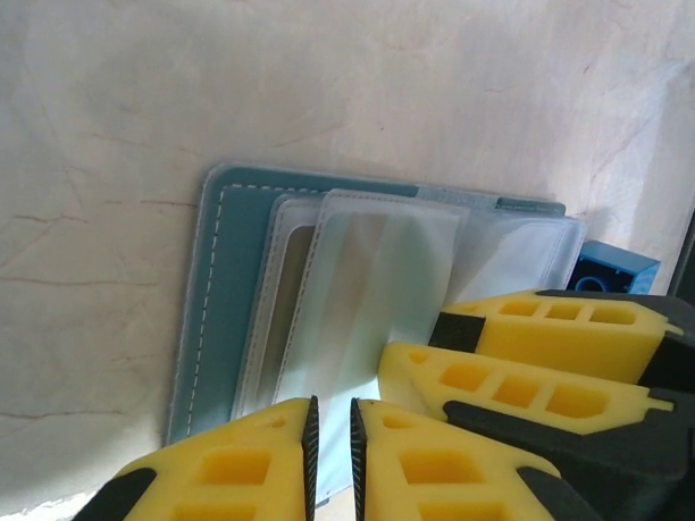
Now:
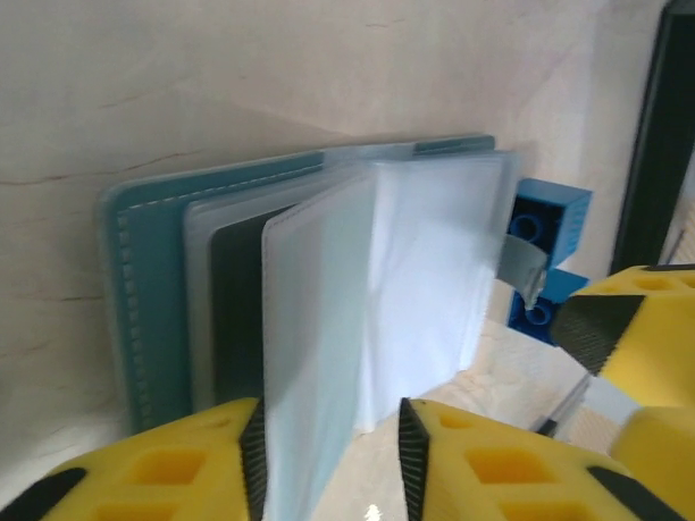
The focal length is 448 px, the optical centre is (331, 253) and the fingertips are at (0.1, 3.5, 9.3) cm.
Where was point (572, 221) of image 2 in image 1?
[639, 288]
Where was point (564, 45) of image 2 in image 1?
[645, 117]
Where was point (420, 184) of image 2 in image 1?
[495, 234]
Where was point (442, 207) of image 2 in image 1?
[507, 258]
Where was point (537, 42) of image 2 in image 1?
[622, 113]
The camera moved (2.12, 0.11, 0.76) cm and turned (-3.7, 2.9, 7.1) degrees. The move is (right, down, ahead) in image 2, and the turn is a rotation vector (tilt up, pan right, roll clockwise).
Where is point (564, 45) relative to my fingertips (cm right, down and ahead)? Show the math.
Match in image 1: (645, 117)
Lens distortion: small
Corrected for the turn = (645, 117) rotated by (3.7, -2.9, -7.1) degrees = (599, 53)
Shift in x = 599 - 564 = 35 px
Pixels from centre = 599 - 331 = 268 px
Depth = (focal length * move right - pixels from centre * move ahead) / shift = (448 * 2.12 - 268 * 0.76) / 35 = (949.76 - 203.68) / 35 = 746.08 / 35 = 21.3 cm
Right of the camera ≈ 11.2 cm
Down from the camera ≈ -10.0 cm
From the fingertips = (right, down, depth) - fingertips = (11.2, -10.0, 21.3) - (0.1, 3.5, 9.3) = (11.1, -13.5, 12.0) cm
Between the fingers? no
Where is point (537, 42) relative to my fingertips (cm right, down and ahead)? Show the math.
Match in image 1: (622, 113)
Lens distortion: small
Corrected for the turn = (622, 113) rotated by (3.7, -2.9, -7.1) degrees = (577, 52)
Shift in x = 577 - 537 = 40 px
Pixels from centre = 577 - 331 = 246 px
Depth = (focal length * move right - pixels from centre * move ahead) / shift = (448 * 2.12 - 246 * 0.76) / 40 = (949.76 - 186.96) / 40 = 762.8 / 40 = 19.1 cm
Right of the camera ≈ 8.9 cm
Down from the camera ≈ -9.1 cm
From the fingertips = (right, down, depth) - fingertips = (8.9, -9.1, 19.1) - (0.1, 3.5, 9.3) = (8.8, -12.6, 9.8) cm
Between the fingers? no
